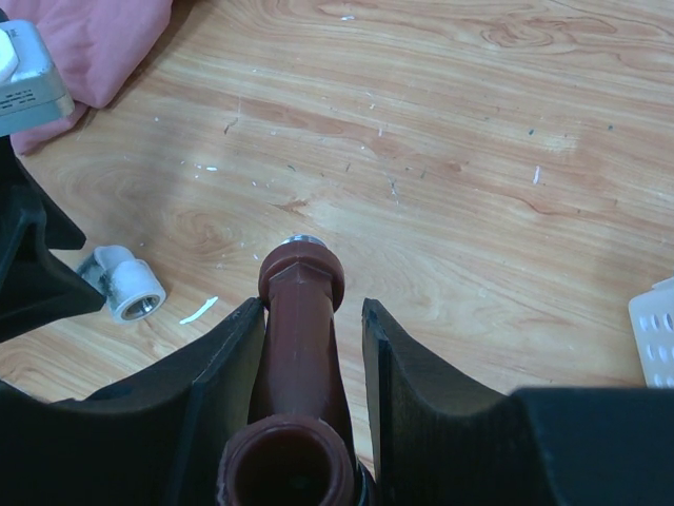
**Question:** Give me the depth of the spot at pixel <317, 181>. Tell me briefly.
**Answer:** Measured from the camera, the spot at pixel <317, 181> is 31.8 centimeters away.

**Question:** Give me the depth of the spot at pixel <349, 123>. Tell me briefly.
**Answer:** Measured from the camera, the spot at pixel <349, 123> is 32.0 centimeters away.

**Question:** Give me the depth of the spot at pixel <359, 138>. Tell me briefly.
**Answer:** Measured from the camera, the spot at pixel <359, 138> is 31.6 centimeters away.

**Question:** Give me the depth of the spot at pixel <452, 372>. Tell me briefly.
**Answer:** Measured from the camera, the spot at pixel <452, 372> is 8.9 centimeters away.

**Question:** Give me the depth of the spot at pixel <349, 141>. Tell me briefly.
**Answer:** Measured from the camera, the spot at pixel <349, 141> is 31.8 centimeters away.

**Question:** Give me the depth of the spot at pixel <549, 213>. Tell me briefly.
**Answer:** Measured from the camera, the spot at pixel <549, 213> is 27.8 centimeters away.

